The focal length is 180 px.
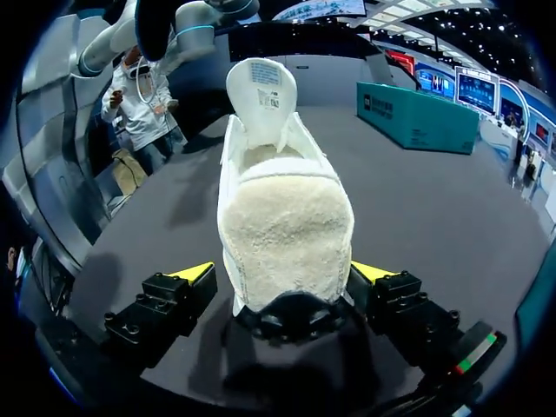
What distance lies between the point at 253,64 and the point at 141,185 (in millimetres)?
382

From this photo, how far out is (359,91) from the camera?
1.836 ft

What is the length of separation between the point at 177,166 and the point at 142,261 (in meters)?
0.280

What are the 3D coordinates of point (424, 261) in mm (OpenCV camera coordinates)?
(142, 62, 136)

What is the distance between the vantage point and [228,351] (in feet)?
0.328

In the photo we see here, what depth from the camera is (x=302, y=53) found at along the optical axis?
1925mm

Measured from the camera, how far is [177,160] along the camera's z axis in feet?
1.385

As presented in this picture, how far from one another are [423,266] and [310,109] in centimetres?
77.7

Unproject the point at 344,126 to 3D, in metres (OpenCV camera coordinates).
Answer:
(0.186, -0.221, 0.500)

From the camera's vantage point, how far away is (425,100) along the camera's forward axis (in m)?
0.268

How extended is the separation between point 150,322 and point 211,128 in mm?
746

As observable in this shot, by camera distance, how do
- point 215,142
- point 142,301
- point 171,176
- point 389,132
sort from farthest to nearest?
point 215,142, point 389,132, point 171,176, point 142,301

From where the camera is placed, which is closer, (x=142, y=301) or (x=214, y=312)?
(x=142, y=301)

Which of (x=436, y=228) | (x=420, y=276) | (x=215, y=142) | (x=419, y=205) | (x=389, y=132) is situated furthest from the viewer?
(x=215, y=142)

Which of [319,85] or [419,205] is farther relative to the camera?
[319,85]

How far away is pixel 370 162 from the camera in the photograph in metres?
0.304

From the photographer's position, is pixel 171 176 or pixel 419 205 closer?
pixel 419 205

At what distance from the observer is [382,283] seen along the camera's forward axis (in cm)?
6.7

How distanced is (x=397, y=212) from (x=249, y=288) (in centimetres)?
20.7

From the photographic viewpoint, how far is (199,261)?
0.566 ft

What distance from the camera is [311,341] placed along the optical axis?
0.104 metres

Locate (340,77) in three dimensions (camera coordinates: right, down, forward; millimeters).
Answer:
(807, -1682, 2036)

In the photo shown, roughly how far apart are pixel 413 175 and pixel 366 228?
6.77 inches
